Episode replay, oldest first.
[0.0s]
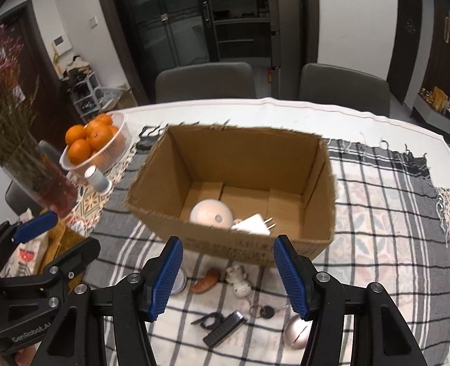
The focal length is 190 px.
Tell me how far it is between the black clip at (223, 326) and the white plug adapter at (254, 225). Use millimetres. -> 161 mm
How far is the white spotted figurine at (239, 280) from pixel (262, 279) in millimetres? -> 41 mm
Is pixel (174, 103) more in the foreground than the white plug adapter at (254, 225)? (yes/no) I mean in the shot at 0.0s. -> no
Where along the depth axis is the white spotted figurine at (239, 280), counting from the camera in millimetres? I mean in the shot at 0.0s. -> 259 mm
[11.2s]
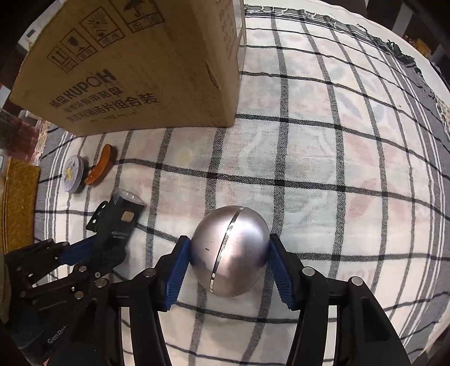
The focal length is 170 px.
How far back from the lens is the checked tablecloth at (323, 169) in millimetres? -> 126 mm
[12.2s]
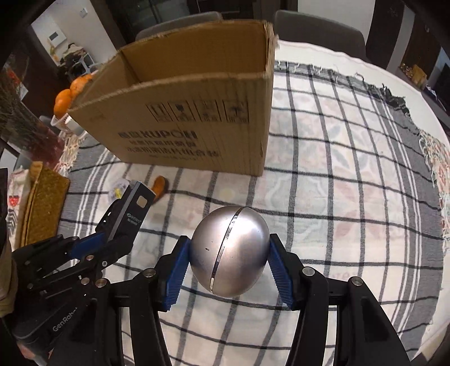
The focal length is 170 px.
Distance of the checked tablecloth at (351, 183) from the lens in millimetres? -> 202 mm
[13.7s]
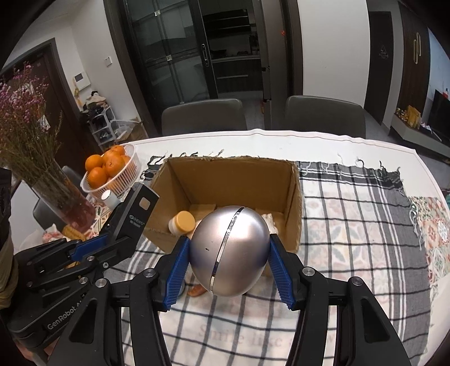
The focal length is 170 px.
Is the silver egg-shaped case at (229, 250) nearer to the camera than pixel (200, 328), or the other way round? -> the silver egg-shaped case at (229, 250)
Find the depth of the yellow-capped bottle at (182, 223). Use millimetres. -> 307 mm
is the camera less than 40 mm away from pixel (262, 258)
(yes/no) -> no
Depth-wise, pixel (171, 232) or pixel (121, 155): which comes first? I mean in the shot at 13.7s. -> pixel (171, 232)
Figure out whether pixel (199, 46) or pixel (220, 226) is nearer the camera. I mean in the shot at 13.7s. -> pixel (220, 226)
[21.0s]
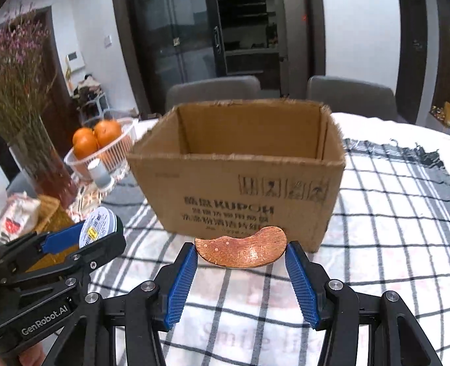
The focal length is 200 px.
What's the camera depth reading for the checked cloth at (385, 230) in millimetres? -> 236 mm
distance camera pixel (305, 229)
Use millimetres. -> 209 mm
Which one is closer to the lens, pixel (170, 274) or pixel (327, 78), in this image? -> pixel (170, 274)
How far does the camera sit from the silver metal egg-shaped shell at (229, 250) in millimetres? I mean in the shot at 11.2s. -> 98 mm
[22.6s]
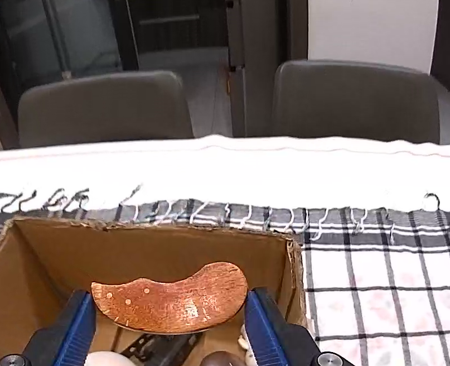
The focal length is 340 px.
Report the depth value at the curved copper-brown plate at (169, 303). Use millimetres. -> 112 mm
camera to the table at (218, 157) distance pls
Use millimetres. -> 573 mm
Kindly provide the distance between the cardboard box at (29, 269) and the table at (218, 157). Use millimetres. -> 368 mm
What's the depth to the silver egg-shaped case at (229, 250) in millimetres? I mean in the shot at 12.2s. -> 97 mm
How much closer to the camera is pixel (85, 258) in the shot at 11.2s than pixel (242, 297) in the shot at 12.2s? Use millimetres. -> 76 mm
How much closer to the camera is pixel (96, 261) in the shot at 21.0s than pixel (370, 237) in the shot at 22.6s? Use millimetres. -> 317 mm
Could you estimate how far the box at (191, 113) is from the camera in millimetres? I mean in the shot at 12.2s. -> 122 mm
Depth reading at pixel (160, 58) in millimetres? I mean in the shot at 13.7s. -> 1123 mm
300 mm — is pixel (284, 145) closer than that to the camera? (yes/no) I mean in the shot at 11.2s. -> yes
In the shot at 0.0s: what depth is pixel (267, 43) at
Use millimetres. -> 2497 mm
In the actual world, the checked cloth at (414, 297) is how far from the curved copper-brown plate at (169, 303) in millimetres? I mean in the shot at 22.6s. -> 355 mm
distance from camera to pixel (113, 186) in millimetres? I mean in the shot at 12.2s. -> 230 mm
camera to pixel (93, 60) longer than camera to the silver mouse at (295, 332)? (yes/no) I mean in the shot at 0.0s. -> yes
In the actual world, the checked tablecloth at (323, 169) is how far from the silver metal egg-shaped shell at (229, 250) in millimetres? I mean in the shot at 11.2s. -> 99 mm
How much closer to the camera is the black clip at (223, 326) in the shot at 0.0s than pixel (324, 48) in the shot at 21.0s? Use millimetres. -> 804 mm
